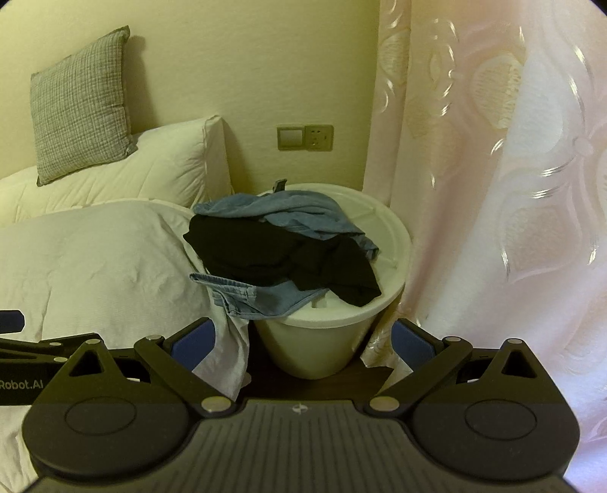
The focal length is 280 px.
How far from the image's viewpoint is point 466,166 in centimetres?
40.0

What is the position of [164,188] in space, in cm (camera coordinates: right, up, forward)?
(-36.2, 18.0, 66.6)

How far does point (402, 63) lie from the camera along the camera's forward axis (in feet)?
1.612

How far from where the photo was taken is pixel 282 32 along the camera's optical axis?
0.575 m

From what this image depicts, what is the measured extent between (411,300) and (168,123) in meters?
0.850

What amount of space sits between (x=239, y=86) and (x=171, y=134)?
0.759 ft

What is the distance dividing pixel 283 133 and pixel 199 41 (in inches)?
15.10

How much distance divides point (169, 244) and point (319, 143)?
529 millimetres

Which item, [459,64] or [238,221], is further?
[238,221]

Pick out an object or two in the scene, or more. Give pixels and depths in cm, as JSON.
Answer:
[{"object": "curtain", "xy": [511, 189], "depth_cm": 25.5}]

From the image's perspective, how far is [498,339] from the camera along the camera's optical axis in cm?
33.5

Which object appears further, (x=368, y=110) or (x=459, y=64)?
(x=368, y=110)

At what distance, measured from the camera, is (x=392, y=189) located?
73.5 cm

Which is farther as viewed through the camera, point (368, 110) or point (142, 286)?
point (368, 110)

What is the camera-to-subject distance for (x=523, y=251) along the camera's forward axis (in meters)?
0.263

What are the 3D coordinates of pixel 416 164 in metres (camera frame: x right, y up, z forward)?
(0.250, 0.207, 0.572)

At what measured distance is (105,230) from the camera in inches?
22.31

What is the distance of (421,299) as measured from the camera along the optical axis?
2.092 ft
